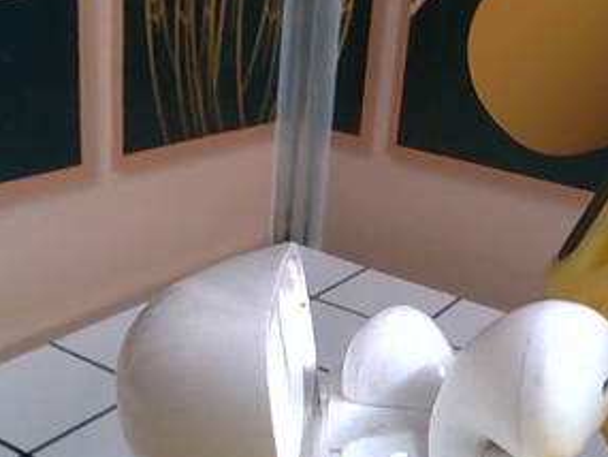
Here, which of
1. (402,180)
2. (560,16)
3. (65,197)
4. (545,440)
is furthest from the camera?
(402,180)

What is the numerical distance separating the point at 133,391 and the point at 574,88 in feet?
2.352

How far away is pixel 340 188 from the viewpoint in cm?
90.3

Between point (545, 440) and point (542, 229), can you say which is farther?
point (542, 229)

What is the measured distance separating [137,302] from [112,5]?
0.259 metres

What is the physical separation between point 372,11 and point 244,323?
79.0cm

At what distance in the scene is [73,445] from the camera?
0.524 m

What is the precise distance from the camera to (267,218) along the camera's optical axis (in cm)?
91.5

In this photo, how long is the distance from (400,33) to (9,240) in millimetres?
405

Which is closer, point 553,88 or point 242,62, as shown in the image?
point 553,88

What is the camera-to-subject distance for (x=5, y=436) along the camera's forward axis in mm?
530

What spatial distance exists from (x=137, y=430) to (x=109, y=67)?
0.638 meters

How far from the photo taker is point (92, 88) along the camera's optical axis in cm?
67.6

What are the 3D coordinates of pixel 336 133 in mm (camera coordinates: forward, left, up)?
(890, -35, 99)

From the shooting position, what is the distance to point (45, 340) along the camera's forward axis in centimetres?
69.8

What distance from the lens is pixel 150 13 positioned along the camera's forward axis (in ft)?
2.311

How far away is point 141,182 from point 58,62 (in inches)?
5.35

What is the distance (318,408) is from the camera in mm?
90

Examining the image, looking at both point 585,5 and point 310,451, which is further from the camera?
point 585,5

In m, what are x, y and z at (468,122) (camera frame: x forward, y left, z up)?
(0.800, -0.158, 0.101)

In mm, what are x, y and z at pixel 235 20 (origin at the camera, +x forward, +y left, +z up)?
(793, 61, 190)

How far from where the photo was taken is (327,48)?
85.5cm

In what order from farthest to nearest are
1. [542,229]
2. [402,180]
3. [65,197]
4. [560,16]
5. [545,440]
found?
[402,180]
[542,229]
[560,16]
[65,197]
[545,440]
